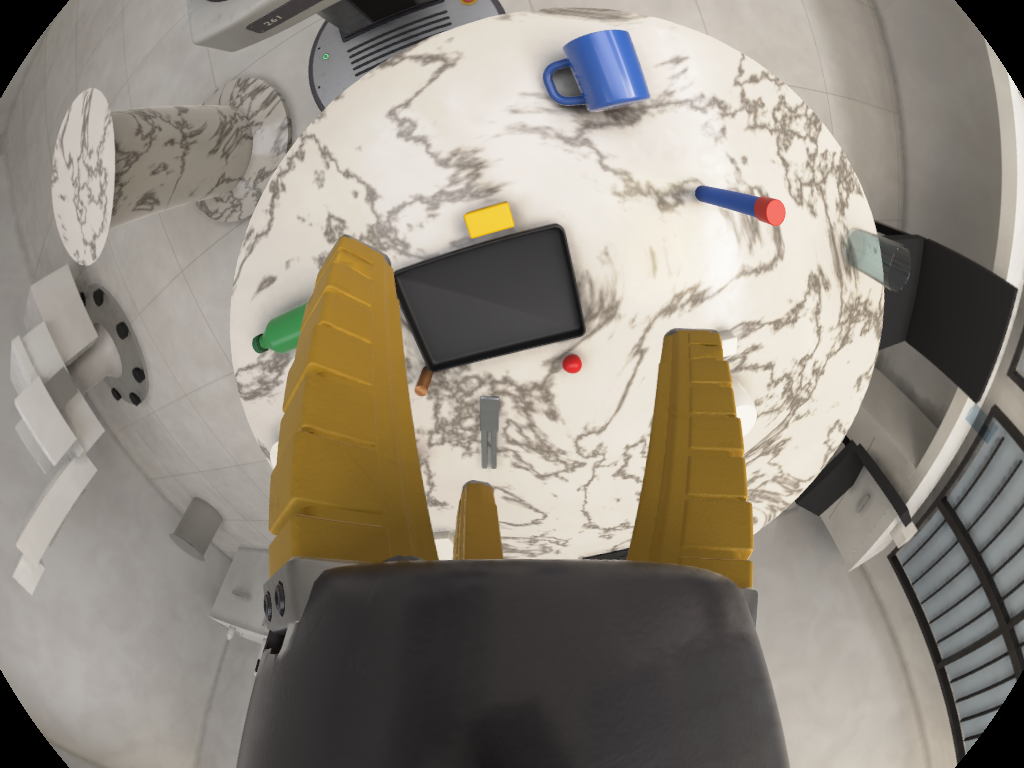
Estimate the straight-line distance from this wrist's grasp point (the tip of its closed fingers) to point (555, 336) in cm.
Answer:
34.0

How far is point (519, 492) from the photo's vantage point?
0.659 m

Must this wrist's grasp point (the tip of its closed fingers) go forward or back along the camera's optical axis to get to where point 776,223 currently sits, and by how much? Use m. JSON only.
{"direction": "forward", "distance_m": 0.101}

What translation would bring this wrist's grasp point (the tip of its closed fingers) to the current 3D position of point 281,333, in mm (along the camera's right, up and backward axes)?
(-311, 67, -269)

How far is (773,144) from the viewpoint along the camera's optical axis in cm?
30.2

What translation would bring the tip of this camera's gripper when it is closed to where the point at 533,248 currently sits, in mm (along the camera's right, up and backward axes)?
(26, 161, -267)

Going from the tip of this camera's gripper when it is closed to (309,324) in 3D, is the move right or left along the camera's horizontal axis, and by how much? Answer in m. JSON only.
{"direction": "left", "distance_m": 0.046}

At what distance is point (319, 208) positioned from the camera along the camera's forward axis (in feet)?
1.196

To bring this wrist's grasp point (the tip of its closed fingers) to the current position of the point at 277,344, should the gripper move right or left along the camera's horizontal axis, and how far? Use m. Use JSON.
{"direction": "left", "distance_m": 0.325}

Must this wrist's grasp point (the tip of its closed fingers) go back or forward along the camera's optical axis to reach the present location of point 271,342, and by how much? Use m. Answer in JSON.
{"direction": "forward", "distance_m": 0.275}

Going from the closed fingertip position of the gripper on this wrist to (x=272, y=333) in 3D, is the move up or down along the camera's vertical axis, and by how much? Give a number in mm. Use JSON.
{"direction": "up", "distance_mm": 68}

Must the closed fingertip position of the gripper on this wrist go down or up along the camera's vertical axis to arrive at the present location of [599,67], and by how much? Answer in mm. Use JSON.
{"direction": "up", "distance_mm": 299}

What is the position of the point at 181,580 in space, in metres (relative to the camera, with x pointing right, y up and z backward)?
(-3.397, -2.020, -2.070)

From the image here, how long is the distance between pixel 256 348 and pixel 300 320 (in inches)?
4.64

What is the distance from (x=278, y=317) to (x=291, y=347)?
0.047 metres

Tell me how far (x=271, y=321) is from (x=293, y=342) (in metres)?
0.052

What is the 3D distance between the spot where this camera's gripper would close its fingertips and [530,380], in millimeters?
379

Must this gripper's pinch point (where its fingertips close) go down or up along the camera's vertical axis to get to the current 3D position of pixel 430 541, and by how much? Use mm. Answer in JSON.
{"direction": "down", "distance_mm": 28}

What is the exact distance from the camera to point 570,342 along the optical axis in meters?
0.479

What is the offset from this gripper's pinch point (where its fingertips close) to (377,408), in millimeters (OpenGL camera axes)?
(-25, -6, 73)
